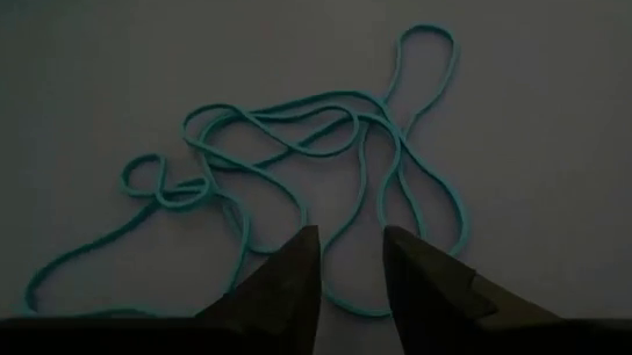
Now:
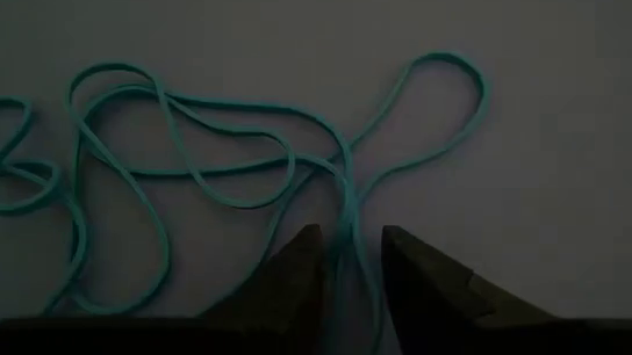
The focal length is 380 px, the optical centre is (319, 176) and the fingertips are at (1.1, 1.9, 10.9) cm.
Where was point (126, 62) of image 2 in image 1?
[216, 100]
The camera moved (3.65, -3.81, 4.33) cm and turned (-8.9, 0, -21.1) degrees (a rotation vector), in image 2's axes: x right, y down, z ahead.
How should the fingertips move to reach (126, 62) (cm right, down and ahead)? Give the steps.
Same point in image 1: (216, 100)
Lens distortion: small
With the camera's turn undone = (216, 100) rotated by (8.9, 0, 21.1) degrees = (258, 3)
Disparity in x = 258 − 126 = 132 px
Pixels from centre = 258 − 319 = -61 px
Depth = (focal length × move right − pixels from centre × move ahead) / disparity = (380 × 3.65 − (-61) × 4.33) / 132 = (1387 − (-264.13)) / 132 = 1651.13 / 132 = 12.5 cm
Right of the camera = (x − centre x) × depth / focal length = (126 − 319) × 12.5 / 380 = -6.3 cm
Down from the camera = (y − centre y) × depth / focal length = (62 − 176) × 12.5 / 380 = -3.8 cm
From the fingertips = (right, down, depth) − fingertips = (-6.3, -3.8, 12.5) − (1.1, 1.9, 10.9) = (-7.4, -5.7, 1.6) cm
Would closing now pinch that exact spot? no
